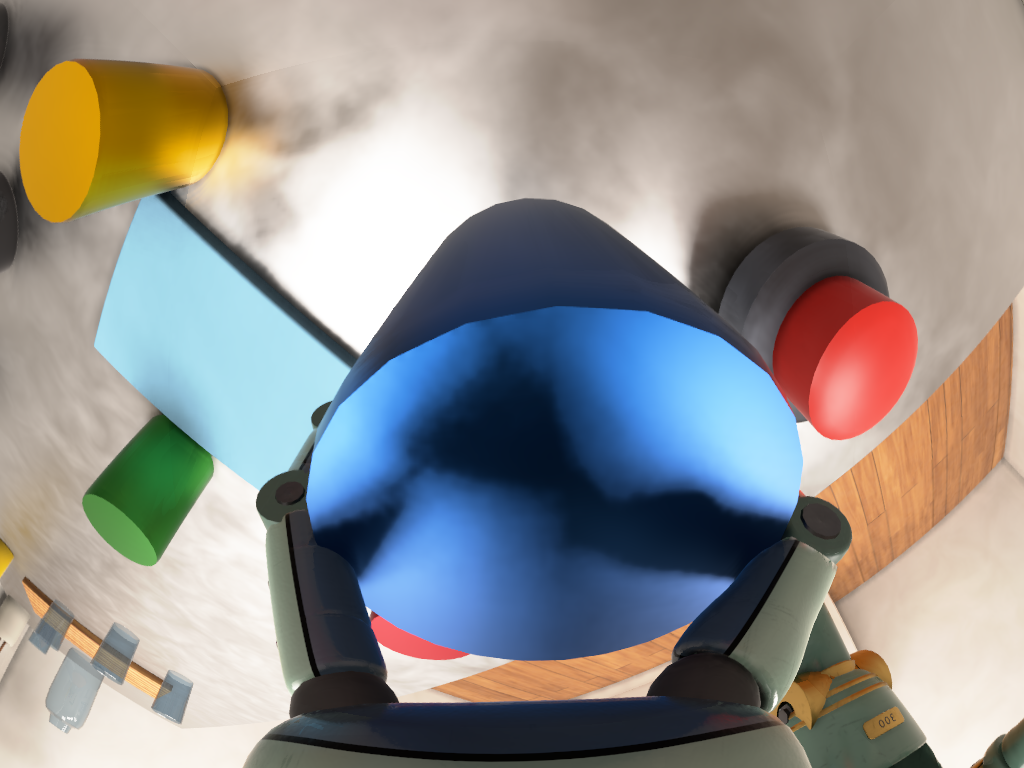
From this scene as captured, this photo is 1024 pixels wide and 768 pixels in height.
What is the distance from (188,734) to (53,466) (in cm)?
215.4

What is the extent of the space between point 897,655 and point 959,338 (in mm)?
3096

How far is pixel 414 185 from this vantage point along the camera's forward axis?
0.180 meters

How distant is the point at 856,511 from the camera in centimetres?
172.1

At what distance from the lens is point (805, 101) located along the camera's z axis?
6.01 inches

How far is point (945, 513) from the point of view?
1.877 m

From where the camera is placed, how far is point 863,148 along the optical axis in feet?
0.527

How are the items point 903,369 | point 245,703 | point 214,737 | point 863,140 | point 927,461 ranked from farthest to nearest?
1. point 927,461
2. point 214,737
3. point 245,703
4. point 863,140
5. point 903,369

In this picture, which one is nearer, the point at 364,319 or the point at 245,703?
the point at 364,319

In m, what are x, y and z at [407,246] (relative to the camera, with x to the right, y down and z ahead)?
(-0.049, -0.064, 0.194)

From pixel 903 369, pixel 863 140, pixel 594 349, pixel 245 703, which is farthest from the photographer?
pixel 245 703

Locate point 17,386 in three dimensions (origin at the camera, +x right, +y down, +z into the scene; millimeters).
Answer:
(-478, 2, 226)

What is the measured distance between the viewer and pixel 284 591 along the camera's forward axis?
0.144 feet

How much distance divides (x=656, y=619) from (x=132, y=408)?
1.157 feet

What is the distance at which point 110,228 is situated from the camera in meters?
0.174

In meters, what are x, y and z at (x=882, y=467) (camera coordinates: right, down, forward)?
(1.808, 0.407, 1.572)

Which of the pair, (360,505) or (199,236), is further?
(199,236)

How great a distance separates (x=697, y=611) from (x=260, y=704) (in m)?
0.923

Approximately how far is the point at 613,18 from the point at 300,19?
14.1 cm

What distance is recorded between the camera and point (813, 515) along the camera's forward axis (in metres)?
0.053

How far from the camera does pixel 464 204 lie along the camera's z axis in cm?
18.5

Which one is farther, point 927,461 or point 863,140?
point 927,461

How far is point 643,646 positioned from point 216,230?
9.223 ft
